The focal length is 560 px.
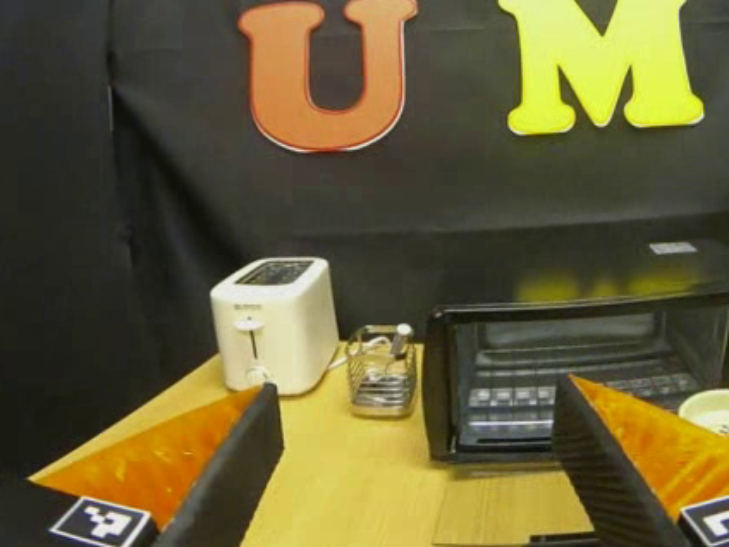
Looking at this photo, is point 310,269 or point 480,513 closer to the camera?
point 480,513

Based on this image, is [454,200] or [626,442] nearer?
[626,442]

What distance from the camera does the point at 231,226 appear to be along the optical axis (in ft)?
2.902

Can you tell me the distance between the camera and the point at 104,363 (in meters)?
0.846

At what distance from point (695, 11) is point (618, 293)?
0.682 meters

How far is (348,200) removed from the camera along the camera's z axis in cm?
84.2

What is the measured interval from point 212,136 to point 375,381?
1.755 ft

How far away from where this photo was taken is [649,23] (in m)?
0.719

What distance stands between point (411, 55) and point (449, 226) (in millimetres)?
309

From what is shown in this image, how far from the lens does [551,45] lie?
0.756 m

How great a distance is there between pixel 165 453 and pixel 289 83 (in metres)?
0.812

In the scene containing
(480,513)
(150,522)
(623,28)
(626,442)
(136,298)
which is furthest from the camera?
(136,298)

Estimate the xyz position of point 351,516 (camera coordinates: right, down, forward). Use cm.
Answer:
(-1.6, 23.1, 41.6)

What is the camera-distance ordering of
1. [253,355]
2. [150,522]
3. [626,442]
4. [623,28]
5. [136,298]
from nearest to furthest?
[150,522]
[626,442]
[253,355]
[623,28]
[136,298]

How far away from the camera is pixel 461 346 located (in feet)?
1.457

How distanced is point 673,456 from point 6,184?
830 mm

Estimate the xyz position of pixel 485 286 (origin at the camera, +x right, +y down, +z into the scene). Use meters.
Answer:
(0.105, 0.015, 0.475)

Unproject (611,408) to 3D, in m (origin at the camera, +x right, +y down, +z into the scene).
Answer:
(0.060, 0.042, 0.126)

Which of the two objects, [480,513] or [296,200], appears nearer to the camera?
[480,513]

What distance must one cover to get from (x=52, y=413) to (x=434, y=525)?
0.645 meters

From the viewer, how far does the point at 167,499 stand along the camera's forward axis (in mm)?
97

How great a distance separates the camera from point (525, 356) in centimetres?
58.2

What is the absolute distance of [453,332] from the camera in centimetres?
42.3
